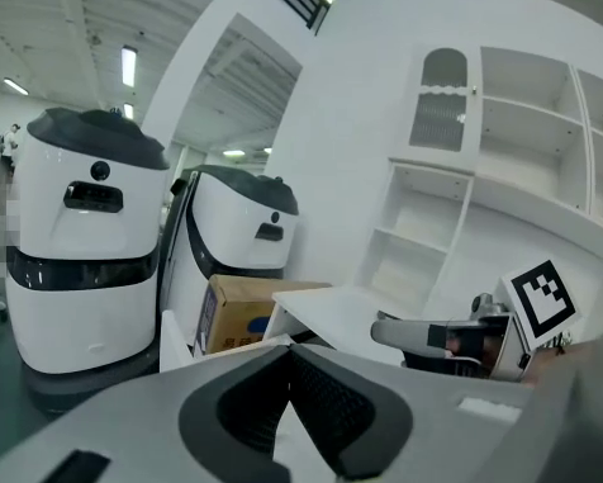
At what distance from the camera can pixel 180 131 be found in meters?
4.48

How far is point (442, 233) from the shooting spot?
71.6cm

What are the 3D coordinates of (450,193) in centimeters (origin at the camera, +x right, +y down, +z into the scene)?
(59.0, -19.2, 64.8)

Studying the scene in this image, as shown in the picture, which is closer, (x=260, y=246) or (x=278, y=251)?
(x=260, y=246)

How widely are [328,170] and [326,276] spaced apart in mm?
646

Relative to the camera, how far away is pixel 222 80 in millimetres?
2201

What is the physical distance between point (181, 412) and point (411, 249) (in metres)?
0.91

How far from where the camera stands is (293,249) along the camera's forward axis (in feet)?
4.07

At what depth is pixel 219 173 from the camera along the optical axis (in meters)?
0.75

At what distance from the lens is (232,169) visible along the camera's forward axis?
0.78 meters

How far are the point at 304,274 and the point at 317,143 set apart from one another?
882mm

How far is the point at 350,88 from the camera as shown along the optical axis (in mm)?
1110

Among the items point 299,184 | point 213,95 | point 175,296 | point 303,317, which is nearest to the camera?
point 303,317

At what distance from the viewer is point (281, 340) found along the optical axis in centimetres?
46.0

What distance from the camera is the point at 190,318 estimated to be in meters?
0.73

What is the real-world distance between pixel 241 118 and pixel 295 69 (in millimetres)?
2317

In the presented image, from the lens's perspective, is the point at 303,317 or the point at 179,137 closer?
the point at 303,317

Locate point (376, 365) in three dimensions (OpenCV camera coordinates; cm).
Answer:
(3.6, 5.8, 7.7)

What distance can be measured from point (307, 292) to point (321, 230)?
0.65 metres

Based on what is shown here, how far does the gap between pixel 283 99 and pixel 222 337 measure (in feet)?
10.18

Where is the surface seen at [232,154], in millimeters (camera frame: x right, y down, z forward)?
(-1980, -2560, 5090)

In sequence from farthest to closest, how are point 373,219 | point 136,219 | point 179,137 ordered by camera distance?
1. point 179,137
2. point 373,219
3. point 136,219
